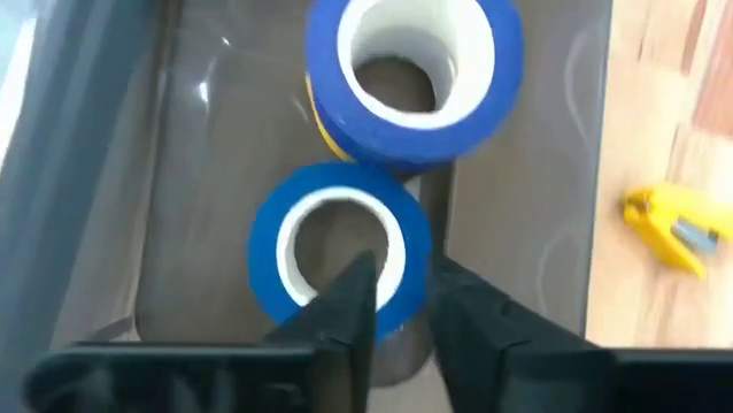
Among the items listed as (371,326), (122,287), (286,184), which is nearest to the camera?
(371,326)

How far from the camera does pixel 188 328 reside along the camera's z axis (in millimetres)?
144

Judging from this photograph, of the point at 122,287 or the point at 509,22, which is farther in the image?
the point at 122,287

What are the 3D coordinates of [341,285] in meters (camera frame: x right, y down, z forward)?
(-0.005, 0.017, 0.082)

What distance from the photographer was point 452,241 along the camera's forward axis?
0.153 m

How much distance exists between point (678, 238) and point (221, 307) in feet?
0.599

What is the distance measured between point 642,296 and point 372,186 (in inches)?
5.12

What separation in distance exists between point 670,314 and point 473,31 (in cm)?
14.8

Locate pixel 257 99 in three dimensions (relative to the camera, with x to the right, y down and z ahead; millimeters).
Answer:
(-44, -43, 150)

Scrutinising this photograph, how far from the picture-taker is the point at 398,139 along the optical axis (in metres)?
0.098

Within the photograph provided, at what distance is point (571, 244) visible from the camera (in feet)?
0.511

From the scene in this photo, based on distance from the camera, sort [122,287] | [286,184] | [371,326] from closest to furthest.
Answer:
1. [371,326]
2. [286,184]
3. [122,287]

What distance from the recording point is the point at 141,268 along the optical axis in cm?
14.4

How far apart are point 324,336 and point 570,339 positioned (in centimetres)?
4.0

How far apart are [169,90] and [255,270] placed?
3.31 inches

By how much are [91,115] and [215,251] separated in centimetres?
6.5

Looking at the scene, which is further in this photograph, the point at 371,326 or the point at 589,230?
the point at 589,230

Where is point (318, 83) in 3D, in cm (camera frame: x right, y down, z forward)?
(-1.2, -3.2, 9.8)

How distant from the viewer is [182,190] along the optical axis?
14.7 centimetres

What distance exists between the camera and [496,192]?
155 millimetres

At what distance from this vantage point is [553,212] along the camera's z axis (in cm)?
15.6

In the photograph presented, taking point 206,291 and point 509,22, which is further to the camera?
point 206,291

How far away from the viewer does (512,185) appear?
0.510 ft
